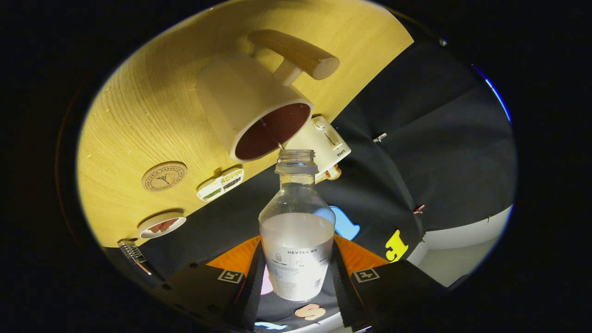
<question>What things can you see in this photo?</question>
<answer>There is a clear bottle between gripper fingers, a mug with a wooden handle, a round wooden coaster-like disc, some small white items, and blue and yellow shapes on a dark surface.</answer>
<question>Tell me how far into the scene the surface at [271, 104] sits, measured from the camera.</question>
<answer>About 68 millimeters</answer>
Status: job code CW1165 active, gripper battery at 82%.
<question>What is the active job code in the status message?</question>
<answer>The active job code is CW1165.</answer>
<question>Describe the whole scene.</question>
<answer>A gripper with black and orange fingers is around a clear bottle of cloudy liquid. A mug with a wooden handle is tipped with its opening near the bottle's mouth. Behind them are a light wooden surface and dark cloth, with several small objects around.</answer>
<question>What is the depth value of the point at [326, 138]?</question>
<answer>About 414 millimeters</answer>
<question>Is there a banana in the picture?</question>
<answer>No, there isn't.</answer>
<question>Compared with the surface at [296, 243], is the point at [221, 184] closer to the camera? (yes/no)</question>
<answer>No</answer>
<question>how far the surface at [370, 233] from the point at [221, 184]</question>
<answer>About 897 millimeters</answer>
